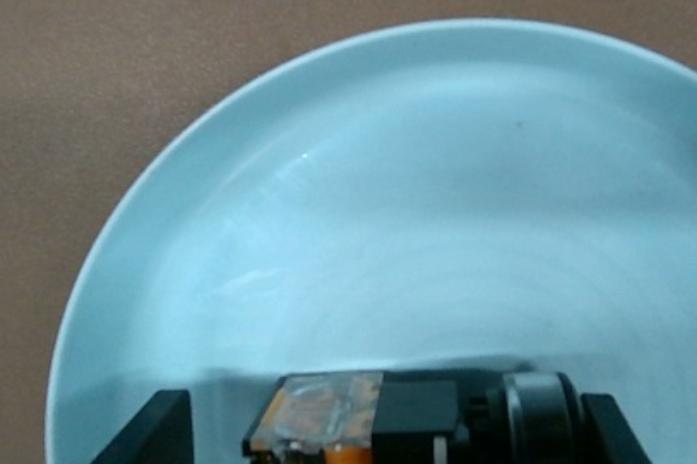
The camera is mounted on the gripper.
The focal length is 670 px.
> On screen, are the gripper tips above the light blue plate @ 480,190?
No.
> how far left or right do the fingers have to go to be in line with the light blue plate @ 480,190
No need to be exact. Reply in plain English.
The left-right offset of the light blue plate @ 480,190 with respect to the end effector is 2 cm right.
